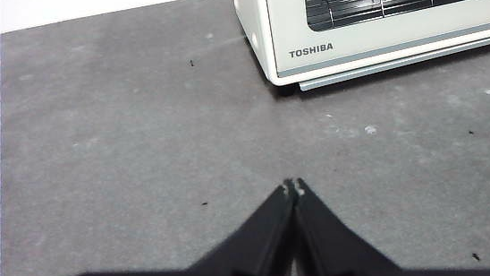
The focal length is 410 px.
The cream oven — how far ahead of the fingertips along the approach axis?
Around 255 mm
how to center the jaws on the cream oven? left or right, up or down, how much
Right by 14 mm and up by 35 mm
